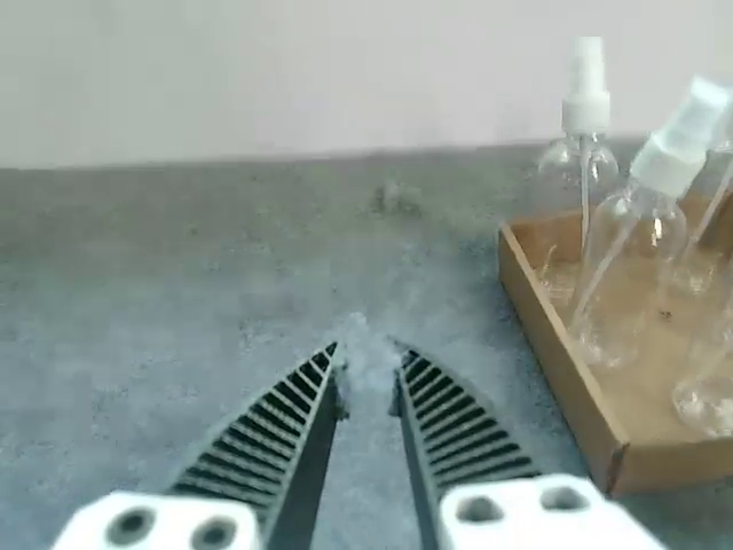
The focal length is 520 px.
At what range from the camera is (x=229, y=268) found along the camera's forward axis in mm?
371

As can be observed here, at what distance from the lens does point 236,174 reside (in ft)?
1.523

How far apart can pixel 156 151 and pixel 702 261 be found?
1.482ft

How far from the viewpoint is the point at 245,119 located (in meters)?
0.462

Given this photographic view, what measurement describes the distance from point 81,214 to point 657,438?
0.443 m

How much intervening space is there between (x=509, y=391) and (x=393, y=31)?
11.44 inches

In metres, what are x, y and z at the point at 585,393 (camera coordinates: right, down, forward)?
(0.097, 0.053, 0.229)

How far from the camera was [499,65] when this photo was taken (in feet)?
1.379

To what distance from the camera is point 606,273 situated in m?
0.248

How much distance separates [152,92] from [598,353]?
1.335 ft

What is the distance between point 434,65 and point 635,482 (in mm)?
332

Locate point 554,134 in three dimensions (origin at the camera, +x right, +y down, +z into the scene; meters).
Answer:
(0.165, -0.122, 0.454)

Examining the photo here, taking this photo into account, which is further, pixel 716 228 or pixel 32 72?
pixel 32 72

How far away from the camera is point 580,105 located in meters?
0.245

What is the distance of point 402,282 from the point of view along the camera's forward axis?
344mm

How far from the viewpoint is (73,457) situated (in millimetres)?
271

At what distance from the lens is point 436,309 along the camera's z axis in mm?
323

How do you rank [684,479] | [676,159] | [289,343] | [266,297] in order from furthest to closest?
[266,297], [289,343], [684,479], [676,159]

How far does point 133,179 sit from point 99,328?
188 mm

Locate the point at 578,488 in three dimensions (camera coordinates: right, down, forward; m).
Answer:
(0.031, 0.032, 0.077)

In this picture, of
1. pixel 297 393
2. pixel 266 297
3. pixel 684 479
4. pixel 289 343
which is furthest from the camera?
pixel 266 297

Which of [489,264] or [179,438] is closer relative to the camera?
[179,438]

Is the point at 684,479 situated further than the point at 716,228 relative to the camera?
No
